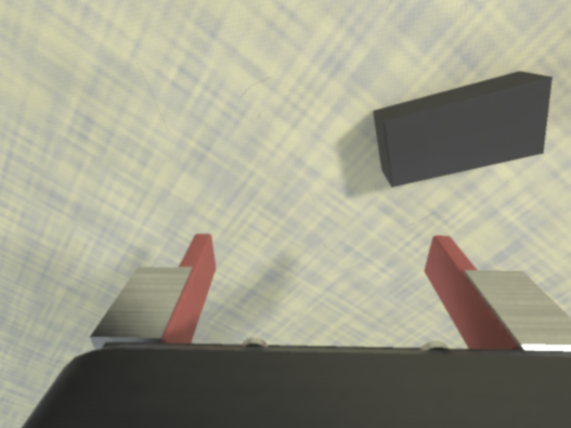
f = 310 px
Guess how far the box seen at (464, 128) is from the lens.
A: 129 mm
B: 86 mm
A: 129 mm
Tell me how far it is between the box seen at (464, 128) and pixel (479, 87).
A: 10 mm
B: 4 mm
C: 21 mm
C: 21 mm
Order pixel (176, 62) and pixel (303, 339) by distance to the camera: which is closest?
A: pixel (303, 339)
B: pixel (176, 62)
B: pixel (176, 62)
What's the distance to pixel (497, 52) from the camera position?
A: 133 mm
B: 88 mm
A: 133 mm
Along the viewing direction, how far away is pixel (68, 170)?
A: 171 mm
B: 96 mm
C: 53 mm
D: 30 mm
A: 171 mm
